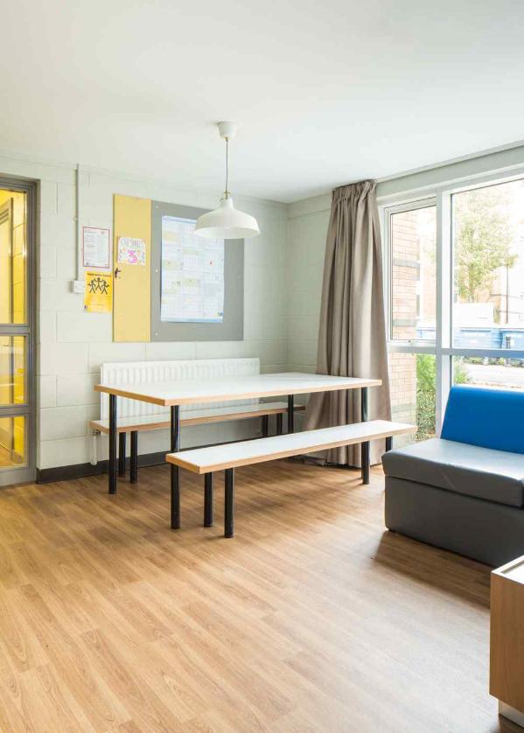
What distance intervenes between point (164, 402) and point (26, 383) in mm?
1642

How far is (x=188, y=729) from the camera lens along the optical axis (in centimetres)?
155

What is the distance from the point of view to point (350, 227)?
4.72 meters

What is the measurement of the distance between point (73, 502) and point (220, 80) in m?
2.74

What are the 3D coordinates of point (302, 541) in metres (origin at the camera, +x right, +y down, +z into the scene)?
(0.22, 0.96, 3.01)

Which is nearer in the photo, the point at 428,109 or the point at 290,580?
the point at 290,580

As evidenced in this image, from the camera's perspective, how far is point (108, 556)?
9.14ft

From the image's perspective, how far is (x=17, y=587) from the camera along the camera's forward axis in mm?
2451

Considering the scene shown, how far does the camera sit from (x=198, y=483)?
4148 mm

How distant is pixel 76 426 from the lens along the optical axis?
167 inches

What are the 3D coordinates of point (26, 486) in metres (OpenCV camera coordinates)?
(-1.75, 0.89, 4.05)

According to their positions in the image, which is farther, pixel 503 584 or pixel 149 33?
pixel 149 33

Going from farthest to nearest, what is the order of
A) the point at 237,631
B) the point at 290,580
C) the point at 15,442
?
1. the point at 15,442
2. the point at 290,580
3. the point at 237,631

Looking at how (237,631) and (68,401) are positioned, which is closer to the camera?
(237,631)

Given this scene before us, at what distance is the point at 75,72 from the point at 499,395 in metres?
2.87

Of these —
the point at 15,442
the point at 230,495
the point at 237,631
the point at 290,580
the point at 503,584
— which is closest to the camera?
the point at 503,584

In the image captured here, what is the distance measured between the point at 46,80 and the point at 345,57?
149cm

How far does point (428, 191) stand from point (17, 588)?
389 centimetres

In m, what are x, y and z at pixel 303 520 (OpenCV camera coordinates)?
(0.26, 0.94, 3.33)

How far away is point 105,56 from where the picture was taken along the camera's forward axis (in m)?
2.51

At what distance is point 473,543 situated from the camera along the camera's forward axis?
2701mm

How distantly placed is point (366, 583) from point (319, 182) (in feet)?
11.1

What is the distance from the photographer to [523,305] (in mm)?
3795
